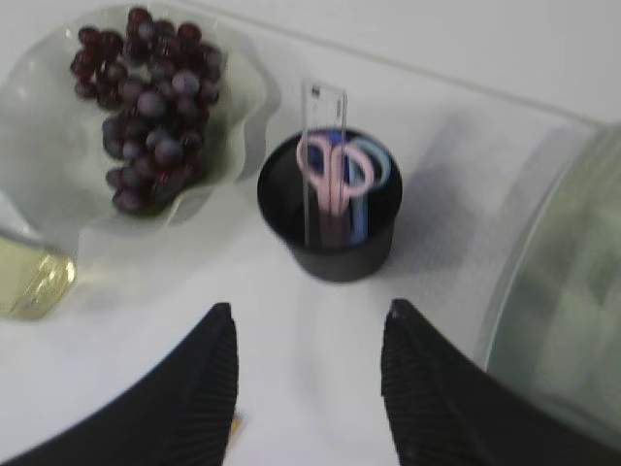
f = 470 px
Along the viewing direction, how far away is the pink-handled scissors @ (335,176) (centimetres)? 28.5 cm from the camera.
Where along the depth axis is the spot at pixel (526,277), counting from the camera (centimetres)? Close to 33.0 cm.
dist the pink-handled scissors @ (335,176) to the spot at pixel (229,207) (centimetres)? Looks like 12.7 cm.
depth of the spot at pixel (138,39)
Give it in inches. It's about 14.6 in away.
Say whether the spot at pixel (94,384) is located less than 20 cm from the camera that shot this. no
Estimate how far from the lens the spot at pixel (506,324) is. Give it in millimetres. 324 mm or so.
